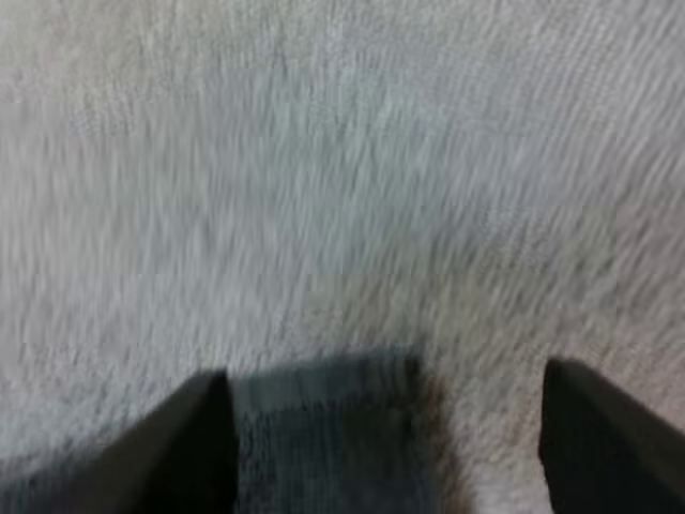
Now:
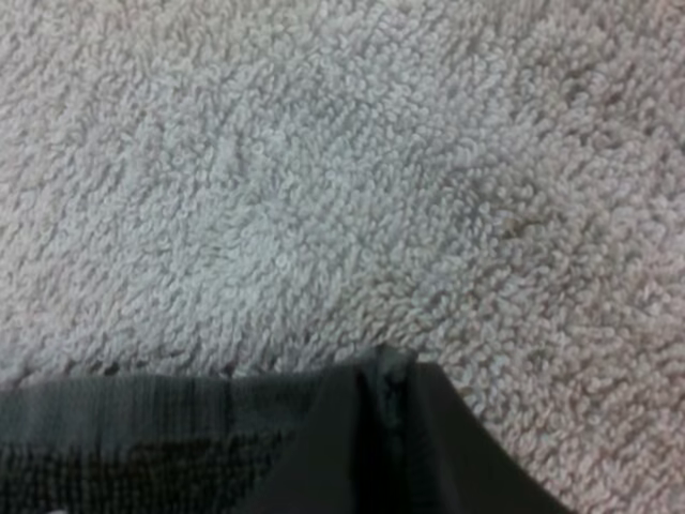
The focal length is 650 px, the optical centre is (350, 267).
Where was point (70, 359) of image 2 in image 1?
[126, 383]
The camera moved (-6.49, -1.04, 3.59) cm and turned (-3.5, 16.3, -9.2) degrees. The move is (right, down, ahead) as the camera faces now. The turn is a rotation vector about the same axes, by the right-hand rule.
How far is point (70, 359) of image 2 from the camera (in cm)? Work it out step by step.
Same point in image 1: (126, 383)
Lens distortion: small
Corrected for the turn = (126, 383) rotated by (3.5, -16.3, 9.2) degrees = (-123, 298)
Disparity in x = -123 - 70 = -193 px
Pixels from centre = -123 - 350 = -473 px
Depth = (focal length * move right - pixels from centre * move ahead) / disparity = (650 * (-6.49) - (-473) * 3.59) / (-193) = (-4218.5 - (-1698.07)) / (-193) = -2520.43 / (-193) = 13.1 cm
